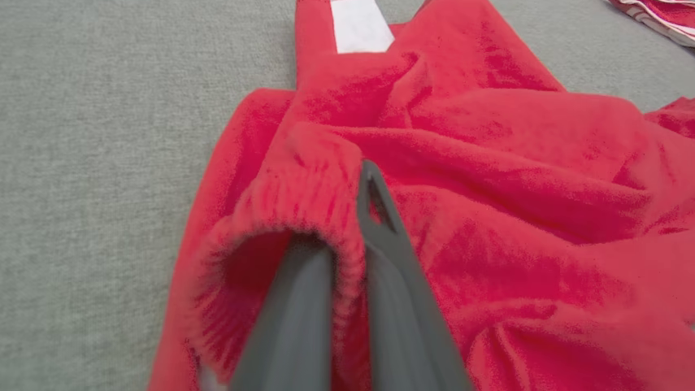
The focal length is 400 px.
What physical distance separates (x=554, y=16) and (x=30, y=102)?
0.357 metres

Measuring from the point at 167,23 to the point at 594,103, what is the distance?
21.0 cm

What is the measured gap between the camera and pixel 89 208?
0.443 ft

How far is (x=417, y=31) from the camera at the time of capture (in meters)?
0.192

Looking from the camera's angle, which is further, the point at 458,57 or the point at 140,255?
the point at 458,57

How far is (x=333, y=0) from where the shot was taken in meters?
0.194

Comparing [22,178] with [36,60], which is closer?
[22,178]

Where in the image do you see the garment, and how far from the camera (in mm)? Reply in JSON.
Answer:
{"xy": [529, 175], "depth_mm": 135}

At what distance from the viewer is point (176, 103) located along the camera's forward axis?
0.169 meters

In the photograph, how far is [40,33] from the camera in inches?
7.06

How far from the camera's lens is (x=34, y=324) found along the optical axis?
0.114 metres

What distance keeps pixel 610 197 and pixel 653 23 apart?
0.339 meters

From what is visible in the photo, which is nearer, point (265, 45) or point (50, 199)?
point (50, 199)

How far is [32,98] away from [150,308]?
4.07 inches

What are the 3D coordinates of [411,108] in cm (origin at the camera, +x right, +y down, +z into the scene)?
(2.5, -3.4, 15.2)

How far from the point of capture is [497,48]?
19.8 cm

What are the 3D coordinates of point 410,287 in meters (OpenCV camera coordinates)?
(0.011, 0.015, 0.069)

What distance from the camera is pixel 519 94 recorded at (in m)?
0.160
